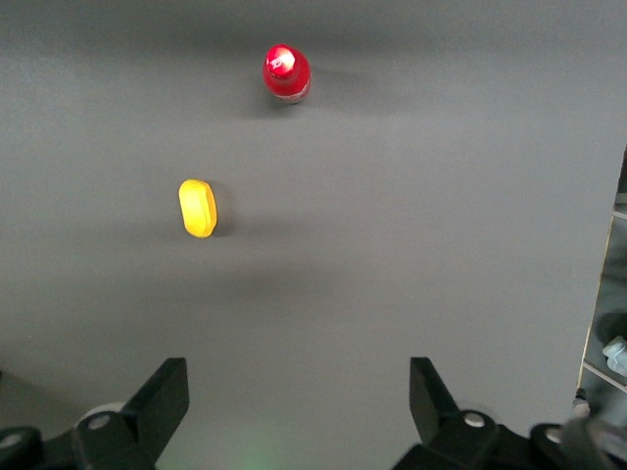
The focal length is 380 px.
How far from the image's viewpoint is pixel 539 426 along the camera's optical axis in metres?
0.093

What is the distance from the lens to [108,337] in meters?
0.587

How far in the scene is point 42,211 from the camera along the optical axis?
1.757 feet

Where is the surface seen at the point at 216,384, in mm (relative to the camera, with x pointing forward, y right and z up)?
(616, -167, -244)

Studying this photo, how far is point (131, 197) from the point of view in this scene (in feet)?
1.759

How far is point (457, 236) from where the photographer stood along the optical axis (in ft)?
1.866

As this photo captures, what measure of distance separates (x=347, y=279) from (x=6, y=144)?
0.514 m

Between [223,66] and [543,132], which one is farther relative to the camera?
[543,132]

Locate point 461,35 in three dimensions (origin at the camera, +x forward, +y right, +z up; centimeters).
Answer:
(49.8, 19.1, 26.6)

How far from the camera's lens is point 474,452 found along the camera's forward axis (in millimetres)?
82

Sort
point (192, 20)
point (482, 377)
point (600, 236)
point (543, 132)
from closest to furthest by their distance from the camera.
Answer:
point (192, 20) → point (543, 132) → point (600, 236) → point (482, 377)

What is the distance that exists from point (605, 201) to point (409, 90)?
34.7 cm

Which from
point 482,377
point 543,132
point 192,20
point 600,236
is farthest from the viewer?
point 482,377

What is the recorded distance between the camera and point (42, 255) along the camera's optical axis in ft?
1.807

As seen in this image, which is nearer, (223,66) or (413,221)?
(223,66)

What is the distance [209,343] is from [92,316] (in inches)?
7.16

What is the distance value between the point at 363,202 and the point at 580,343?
0.444m

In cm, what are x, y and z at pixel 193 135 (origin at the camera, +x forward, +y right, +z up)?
(51.9, -17.1, 13.8)

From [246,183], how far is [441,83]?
302 mm

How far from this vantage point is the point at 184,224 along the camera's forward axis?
1.800ft

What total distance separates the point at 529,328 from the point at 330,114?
0.469 metres

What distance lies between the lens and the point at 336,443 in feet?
2.152

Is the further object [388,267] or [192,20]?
[388,267]
